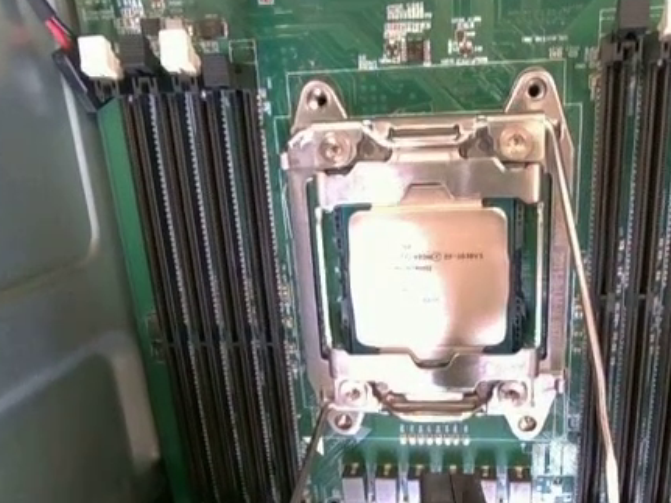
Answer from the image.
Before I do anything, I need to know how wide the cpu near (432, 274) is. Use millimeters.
I'd put it at 44 mm.

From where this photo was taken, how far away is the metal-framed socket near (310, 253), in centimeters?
Close to 17.5 cm.

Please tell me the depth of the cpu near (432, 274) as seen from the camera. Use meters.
About 0.167 m.

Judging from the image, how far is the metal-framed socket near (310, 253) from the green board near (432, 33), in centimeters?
approx 6.6 cm

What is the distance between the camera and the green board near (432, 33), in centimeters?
The camera is 15.5 cm from the green board near (432, 33).

